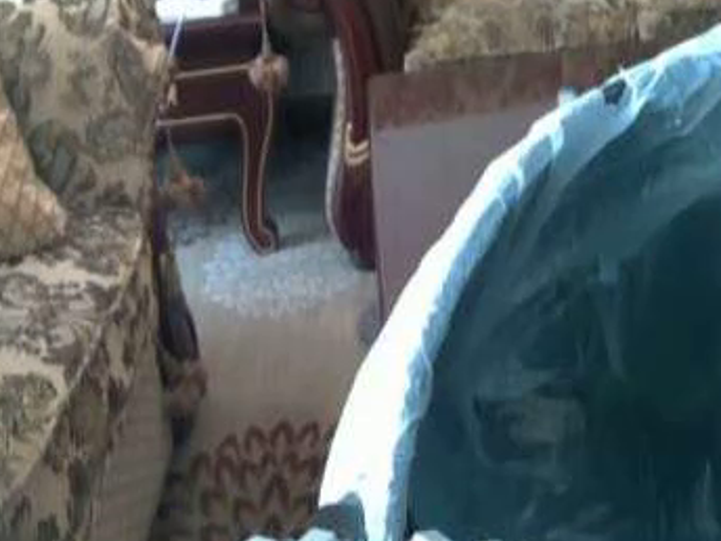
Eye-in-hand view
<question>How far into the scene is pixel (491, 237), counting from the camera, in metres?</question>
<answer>0.192m.</answer>
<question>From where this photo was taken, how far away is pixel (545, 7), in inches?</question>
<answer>63.2in.</answer>
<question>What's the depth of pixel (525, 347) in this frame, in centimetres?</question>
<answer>24.0cm.</answer>
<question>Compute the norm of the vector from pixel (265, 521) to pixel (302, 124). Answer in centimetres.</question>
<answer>92.4cm.</answer>
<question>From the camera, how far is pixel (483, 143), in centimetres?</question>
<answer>91.3cm.</answer>
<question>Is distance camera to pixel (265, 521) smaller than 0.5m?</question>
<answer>No.</answer>
